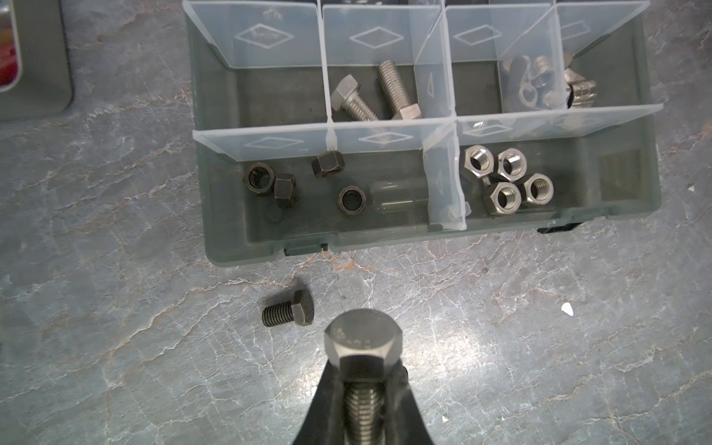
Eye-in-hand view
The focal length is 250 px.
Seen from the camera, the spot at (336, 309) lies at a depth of 0.188 m.
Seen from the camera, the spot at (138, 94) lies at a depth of 0.176 m.
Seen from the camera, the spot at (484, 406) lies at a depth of 0.200 m.
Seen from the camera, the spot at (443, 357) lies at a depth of 0.197 m.
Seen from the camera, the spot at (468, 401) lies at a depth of 0.199 m.
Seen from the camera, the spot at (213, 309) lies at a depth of 0.179 m.
